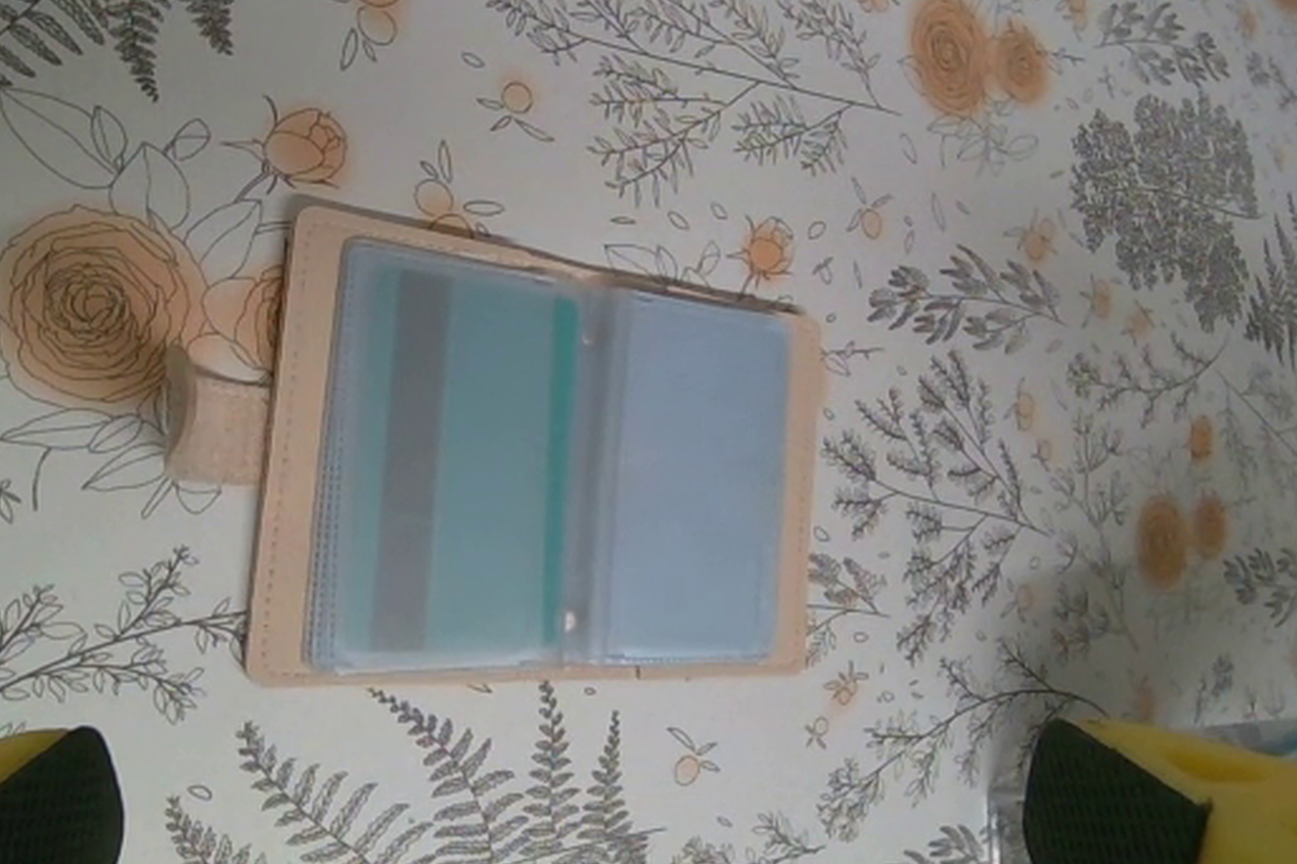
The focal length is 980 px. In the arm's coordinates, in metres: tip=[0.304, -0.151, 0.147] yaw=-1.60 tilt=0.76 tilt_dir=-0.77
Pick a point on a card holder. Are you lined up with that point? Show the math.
Card holder: pixel (540, 467)
Spot straight below the gripper: (224, 624)
Error right in the picture ≈ 0.073 m
Error up in the picture ≈ 0.033 m
Picture right, in the arm's axes = (cos(yaw), sin(yaw)) = (cos(-1.60), sin(-1.60)) = (-0.029, -1.000)
Picture up, in the arm's axes = (-sin(yaw), cos(yaw)) = (1.000, -0.029)
Move = error right × picture right + error up × picture up = 0.073 × (-0.029, -1.000) + 0.033 × (1.000, -0.029) = (0.031, -0.074) m
Goal = tip + move = (0.304, -0.151) + (0.031, -0.074) = (0.335, -0.225) m
Distance to move = √(0.031² + (-0.074)²) = 0.080 m
Lined up (within 0.02 m)? 0.080 ≥ 0.02, so no
